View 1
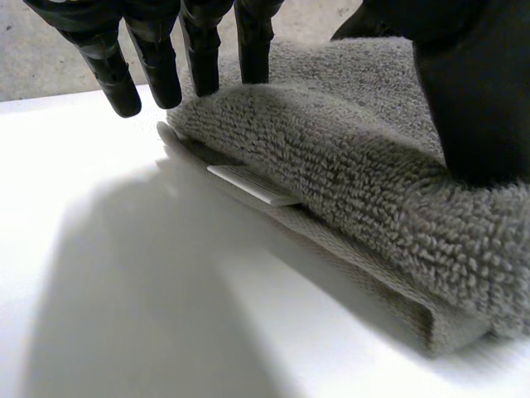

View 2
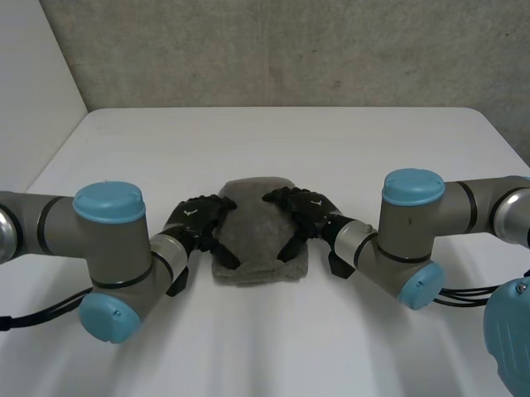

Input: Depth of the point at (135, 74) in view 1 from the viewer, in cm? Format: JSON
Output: {"result_cm": 57.4}
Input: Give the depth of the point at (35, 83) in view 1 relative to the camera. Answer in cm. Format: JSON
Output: {"result_cm": 51.5}
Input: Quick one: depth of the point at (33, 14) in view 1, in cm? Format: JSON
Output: {"result_cm": 48.3}
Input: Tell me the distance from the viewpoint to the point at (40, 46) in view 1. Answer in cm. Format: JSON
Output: {"result_cm": 50.0}
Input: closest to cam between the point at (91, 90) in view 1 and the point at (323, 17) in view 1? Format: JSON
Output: {"result": "point at (91, 90) in view 1"}
